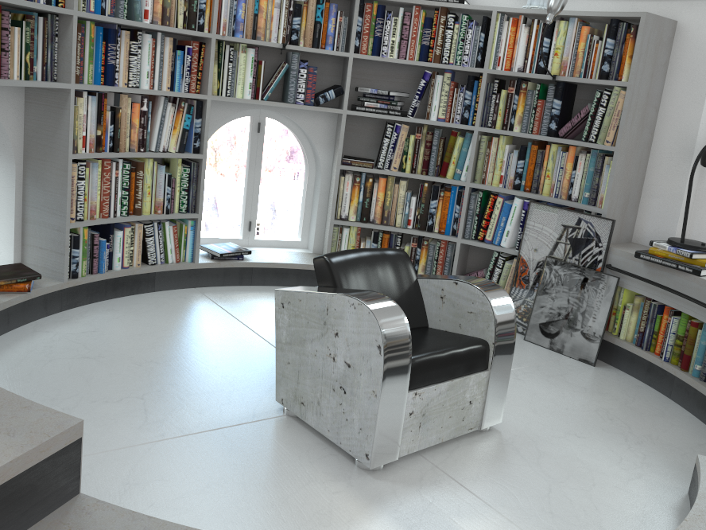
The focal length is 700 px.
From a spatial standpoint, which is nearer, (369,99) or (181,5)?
(181,5)

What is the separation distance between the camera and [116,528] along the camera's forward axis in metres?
1.45

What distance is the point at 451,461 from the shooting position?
294 centimetres

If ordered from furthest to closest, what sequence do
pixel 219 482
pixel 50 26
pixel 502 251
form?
pixel 502 251 → pixel 50 26 → pixel 219 482

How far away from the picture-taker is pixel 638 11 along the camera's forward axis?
4.34m

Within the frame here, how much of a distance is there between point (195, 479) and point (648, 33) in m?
3.42

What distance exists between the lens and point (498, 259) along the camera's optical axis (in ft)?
15.8

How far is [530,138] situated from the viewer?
453 centimetres

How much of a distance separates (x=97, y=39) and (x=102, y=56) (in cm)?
11

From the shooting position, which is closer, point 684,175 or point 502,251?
point 684,175

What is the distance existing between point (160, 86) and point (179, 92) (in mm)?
115

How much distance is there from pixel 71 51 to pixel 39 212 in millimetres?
931

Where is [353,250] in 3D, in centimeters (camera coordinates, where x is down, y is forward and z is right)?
(-7, 327, 0)

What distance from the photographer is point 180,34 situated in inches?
173

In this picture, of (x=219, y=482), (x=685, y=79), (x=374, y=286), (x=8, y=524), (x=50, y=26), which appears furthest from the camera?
(x=685, y=79)

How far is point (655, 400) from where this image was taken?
12.6 feet

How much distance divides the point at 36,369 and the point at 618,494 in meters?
2.59

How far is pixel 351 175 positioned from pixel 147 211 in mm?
1404

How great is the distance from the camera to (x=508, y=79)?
4848 millimetres

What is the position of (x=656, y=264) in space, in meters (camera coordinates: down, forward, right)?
(0.00, 3.98, 1.71)

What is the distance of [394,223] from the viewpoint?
16.4ft

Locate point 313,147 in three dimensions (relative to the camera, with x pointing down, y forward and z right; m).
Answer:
(-0.88, 5.23, -0.29)

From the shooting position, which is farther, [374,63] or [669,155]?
[374,63]
